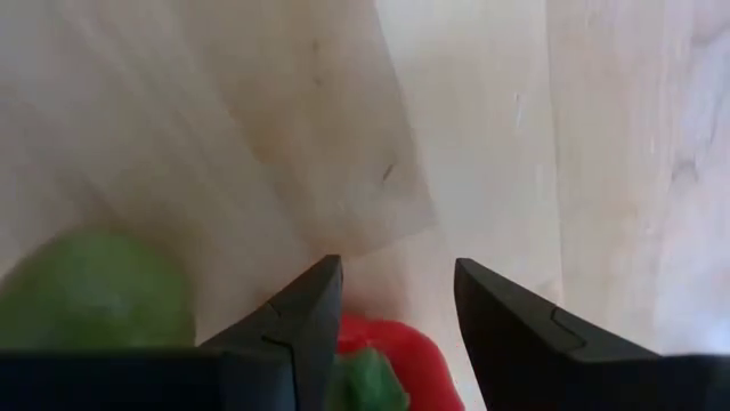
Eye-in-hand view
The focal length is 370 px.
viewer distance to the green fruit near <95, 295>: 8.9 cm
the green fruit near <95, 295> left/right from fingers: 7.8 cm to the left
